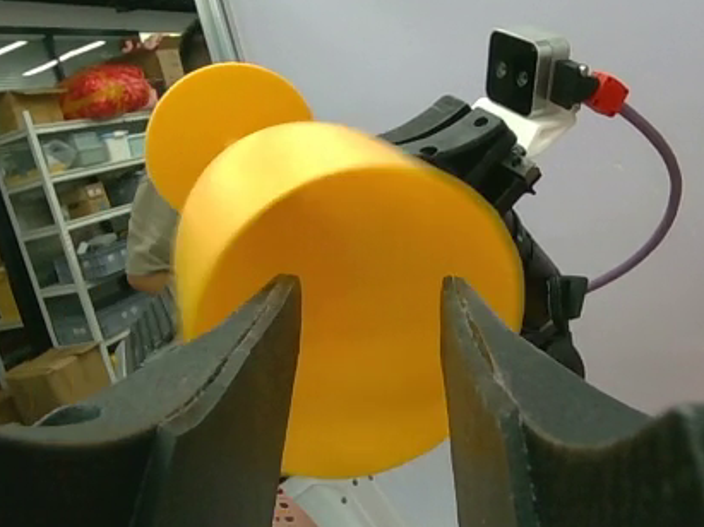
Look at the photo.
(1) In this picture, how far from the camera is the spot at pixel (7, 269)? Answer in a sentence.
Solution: The camera is separated from the spot at pixel (7, 269) by 418.8 centimetres.
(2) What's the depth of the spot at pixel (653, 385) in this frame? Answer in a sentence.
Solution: Seen from the camera, the spot at pixel (653, 385) lies at a depth of 73.7 centimetres.
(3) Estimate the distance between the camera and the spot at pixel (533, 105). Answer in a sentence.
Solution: The camera depth at the spot at pixel (533, 105) is 33.9 centimetres.
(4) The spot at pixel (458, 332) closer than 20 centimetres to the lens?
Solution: yes
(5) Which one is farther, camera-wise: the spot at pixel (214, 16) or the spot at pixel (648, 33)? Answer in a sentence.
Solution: Of the spot at pixel (214, 16) and the spot at pixel (648, 33), the one farther from the camera is the spot at pixel (214, 16).
